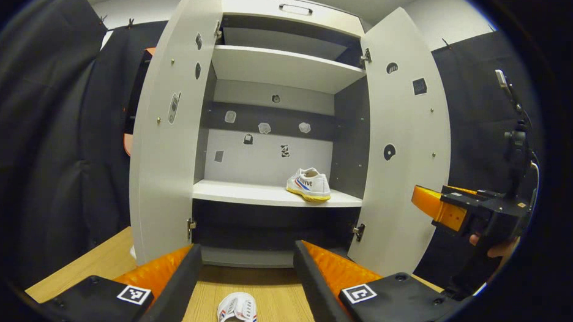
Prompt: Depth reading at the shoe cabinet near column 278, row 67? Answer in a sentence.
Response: Along the camera's viewing axis, the shoe cabinet near column 278, row 67 is 57.7 centimeters out.

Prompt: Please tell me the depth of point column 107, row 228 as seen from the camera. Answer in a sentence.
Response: From the lens, point column 107, row 228 is about 64.7 centimeters away.

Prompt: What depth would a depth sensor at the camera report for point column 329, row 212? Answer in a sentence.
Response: Relative to the camera, point column 329, row 212 sits at a depth of 72.7 centimeters.

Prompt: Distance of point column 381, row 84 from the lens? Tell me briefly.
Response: Point column 381, row 84 is at a depth of 45.0 centimeters.

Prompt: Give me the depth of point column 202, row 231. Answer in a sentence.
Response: Point column 202, row 231 lies at roughly 57.5 centimeters from the camera.

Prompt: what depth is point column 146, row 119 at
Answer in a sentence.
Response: Judging by eye, point column 146, row 119 is 17.4 centimeters from the camera.

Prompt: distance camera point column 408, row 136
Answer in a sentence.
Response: The distance from the camera to point column 408, row 136 comes out to 36.7 centimeters.

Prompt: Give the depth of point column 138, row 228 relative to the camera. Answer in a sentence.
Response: The distance between the lens and point column 138, row 228 is 16.9 centimeters.

